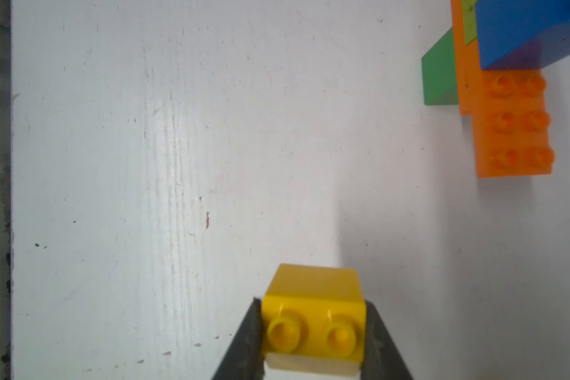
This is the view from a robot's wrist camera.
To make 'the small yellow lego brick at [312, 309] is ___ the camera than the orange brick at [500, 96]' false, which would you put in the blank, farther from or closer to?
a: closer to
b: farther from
b: farther from
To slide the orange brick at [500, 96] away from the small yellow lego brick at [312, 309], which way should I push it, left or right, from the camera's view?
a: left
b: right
b: right
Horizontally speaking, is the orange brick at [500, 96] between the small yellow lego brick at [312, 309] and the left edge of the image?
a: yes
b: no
b: no
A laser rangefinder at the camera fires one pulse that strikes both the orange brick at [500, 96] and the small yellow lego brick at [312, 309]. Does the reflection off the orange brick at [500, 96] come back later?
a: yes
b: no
a: yes
